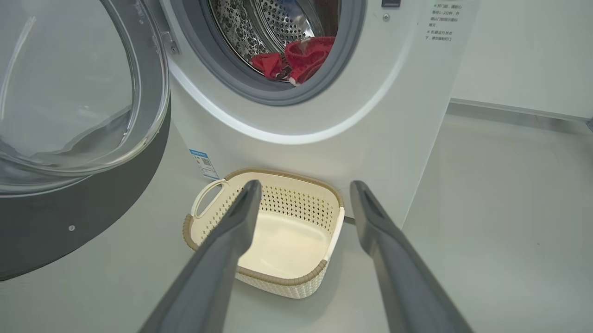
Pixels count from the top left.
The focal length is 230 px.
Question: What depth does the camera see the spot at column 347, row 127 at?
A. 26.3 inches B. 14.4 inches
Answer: B

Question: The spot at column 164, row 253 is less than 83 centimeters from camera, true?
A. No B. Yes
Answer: B

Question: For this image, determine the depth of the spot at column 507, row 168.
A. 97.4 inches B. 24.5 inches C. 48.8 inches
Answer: B

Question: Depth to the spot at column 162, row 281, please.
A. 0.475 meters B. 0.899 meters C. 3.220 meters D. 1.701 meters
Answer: A

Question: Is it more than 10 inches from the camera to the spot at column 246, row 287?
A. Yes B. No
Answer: A

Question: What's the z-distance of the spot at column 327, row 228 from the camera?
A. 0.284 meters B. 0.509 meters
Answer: B

